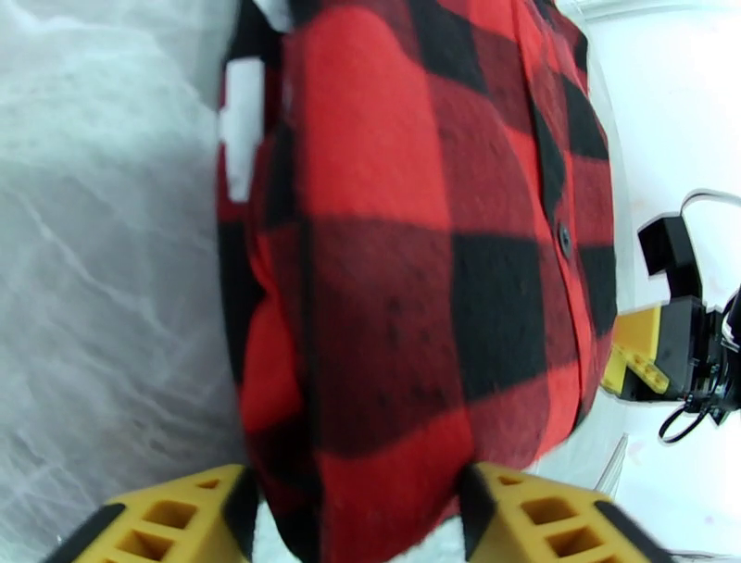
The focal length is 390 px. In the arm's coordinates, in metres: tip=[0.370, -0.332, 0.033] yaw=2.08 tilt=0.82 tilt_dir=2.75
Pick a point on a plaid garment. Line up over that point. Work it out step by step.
Plaid garment: at (415, 219)
Spot straight below the gripper: (371, 481)
Gap right in the picture ≈ -0.004 m
Gap up in the picture ≈ 0.062 m
Picture right, in the arm's axes = (cos(yaw), sin(yaw)) = (cos(2.08), sin(2.08)) = (-0.487, 0.873)
Picture up, in the arm's axes = (-sin(yaw), cos(yaw)) = (-0.873, -0.487)
Move = gap right × picture right + gap up × picture up = -0.004 × (-0.487, 0.873) + 0.062 × (-0.873, -0.487) = (-0.052, -0.034) m
Target = tip + move = (0.370, -0.332) + (-0.052, -0.034) = (0.318, -0.366) m
Length of the move = √((-0.052)² + (-0.034)²) = 0.062 m
Lined up to begin with (within 0.02 m)? 0.062 ≥ 0.02, so no
